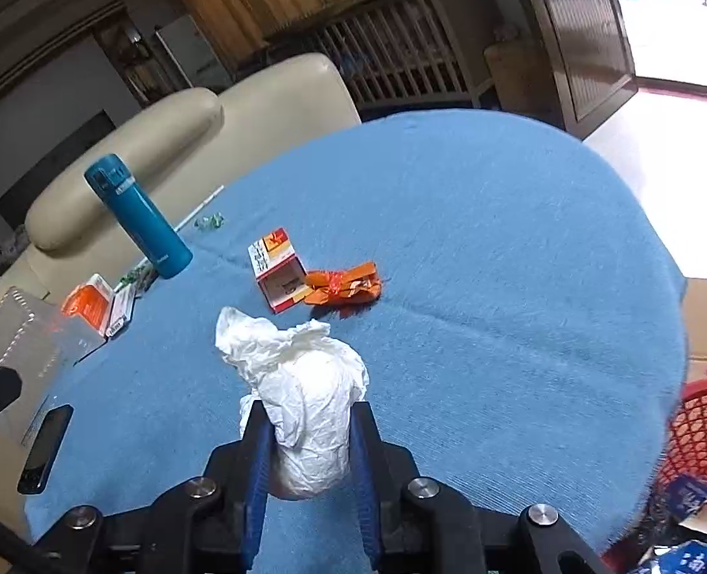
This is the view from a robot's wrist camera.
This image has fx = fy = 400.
Farther one, point (508, 298) or point (391, 288)?

point (391, 288)

Farther one, point (531, 450) or point (369, 238)?

point (369, 238)

Farther one, point (530, 453) or point (220, 148)?

point (220, 148)

Determine the distance from point (508, 298) to point (369, 238). (Unit: inches) Round it.

7

How far are point (85, 149) and point (391, 288) from each other in inches? Round it.

184

Estimate depth: point (85, 149). (Unit: inches) Round it.

141

Tell me how far it is between point (220, 148) and point (531, 450). (Unit: inches) Round it.

35

